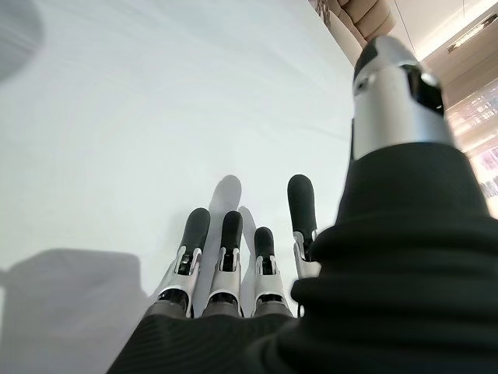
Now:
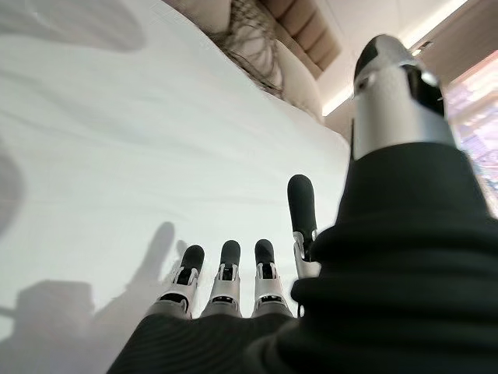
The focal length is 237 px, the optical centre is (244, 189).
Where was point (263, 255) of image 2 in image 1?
on the gripper
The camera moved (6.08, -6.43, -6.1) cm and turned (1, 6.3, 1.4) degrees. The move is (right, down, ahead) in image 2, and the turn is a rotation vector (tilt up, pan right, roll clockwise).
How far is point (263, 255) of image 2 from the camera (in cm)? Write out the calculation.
Same point in image 1: it moves with the camera, so can't triangulate
Depth by eye ≈ 12.7 cm
